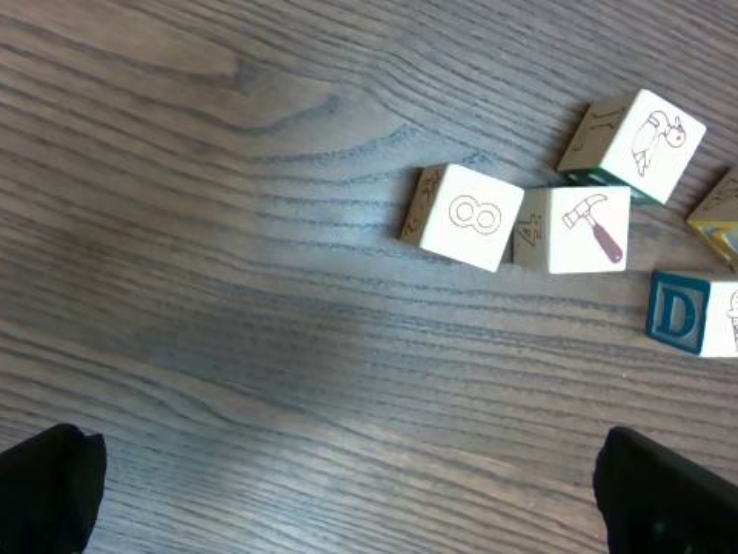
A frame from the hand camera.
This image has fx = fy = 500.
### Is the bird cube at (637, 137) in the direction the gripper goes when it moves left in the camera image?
no

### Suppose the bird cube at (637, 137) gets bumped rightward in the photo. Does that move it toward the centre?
no

